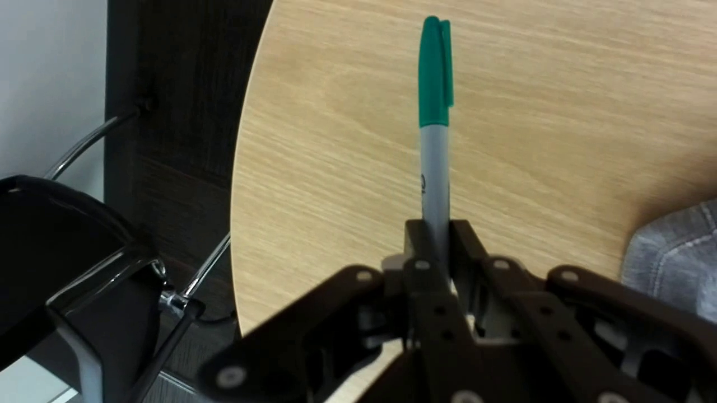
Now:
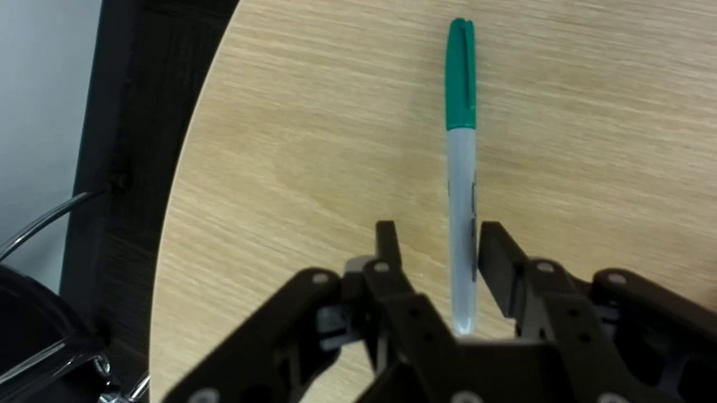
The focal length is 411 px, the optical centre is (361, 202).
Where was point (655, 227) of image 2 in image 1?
[615, 139]
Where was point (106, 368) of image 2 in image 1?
[162, 270]
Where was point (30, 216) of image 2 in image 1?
[70, 140]
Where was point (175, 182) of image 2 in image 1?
[245, 109]
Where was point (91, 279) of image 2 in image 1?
[129, 198]
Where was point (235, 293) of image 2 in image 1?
[296, 195]
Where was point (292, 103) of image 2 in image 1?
[338, 43]
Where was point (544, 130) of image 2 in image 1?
[538, 64]
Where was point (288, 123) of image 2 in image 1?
[335, 59]
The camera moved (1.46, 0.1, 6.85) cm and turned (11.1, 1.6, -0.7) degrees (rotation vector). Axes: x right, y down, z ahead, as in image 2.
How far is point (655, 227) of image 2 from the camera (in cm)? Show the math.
Match in image 1: (615, 139)
Lens distortion: small
Without the rotation = (615, 139) rotated by (-11.1, -1.6, 0.7) degrees = (597, 222)
Disparity in x = 597 - 655 = -58 px
Pixels from centre = 597 - 361 = 236 px
Depth = (focal length * move right - pixels from centre * move ahead) / disparity = (411 * 1.46 - 236 * 6.85) / (-58) = (600.06 - 1616.6) / (-58) = -1016.54 / (-58) = 17.5 cm
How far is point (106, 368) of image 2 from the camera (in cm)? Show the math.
Match in image 1: (162, 270)
Lens distortion: small
Without the rotation = (162, 270) rotated by (-11.1, -1.6, 0.7) degrees = (135, 355)
Disparity in x = 135 - 106 = 29 px
Pixels from centre = 135 - 361 = -226 px
Depth = (focal length * move right - pixels from centre * move ahead) / disparity = (411 * 1.46 - (-226) * 6.85) / 29 = (600.06 - (-1548.1)) / 29 = 2148.16 / 29 = 74.1 cm
